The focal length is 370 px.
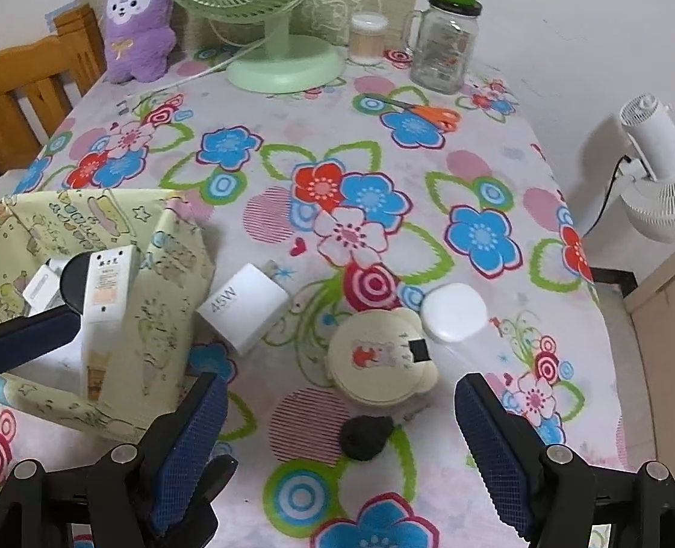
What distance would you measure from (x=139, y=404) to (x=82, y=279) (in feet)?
0.450

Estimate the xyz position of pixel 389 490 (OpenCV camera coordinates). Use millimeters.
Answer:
(35, 146, 219)

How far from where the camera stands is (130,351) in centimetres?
17.5

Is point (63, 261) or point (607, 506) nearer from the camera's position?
point (607, 506)

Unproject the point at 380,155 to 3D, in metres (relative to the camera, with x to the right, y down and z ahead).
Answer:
(0.047, -0.129, 0.387)

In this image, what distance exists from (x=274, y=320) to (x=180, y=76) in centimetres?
45.1

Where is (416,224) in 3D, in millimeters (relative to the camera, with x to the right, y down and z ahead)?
(73, -46, 337)

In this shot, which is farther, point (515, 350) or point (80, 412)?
point (515, 350)

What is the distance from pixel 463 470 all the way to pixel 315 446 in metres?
0.107

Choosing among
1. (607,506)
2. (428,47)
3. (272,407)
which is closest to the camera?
(607,506)

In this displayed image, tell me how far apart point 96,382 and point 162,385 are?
5.9cm

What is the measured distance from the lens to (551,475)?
0.059 meters

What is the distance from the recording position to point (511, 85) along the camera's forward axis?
0.578m

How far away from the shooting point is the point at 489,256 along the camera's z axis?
0.323m

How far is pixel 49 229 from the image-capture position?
0.814 ft

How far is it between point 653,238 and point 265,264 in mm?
701

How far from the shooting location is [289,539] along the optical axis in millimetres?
199

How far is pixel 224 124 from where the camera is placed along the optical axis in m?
0.412

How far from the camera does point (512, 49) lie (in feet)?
1.693

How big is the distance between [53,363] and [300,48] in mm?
515

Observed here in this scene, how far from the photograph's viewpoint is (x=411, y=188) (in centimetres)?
36.3

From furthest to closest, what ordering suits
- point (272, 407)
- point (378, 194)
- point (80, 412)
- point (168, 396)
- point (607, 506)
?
point (378, 194)
point (272, 407)
point (168, 396)
point (80, 412)
point (607, 506)

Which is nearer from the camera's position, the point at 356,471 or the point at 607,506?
the point at 607,506
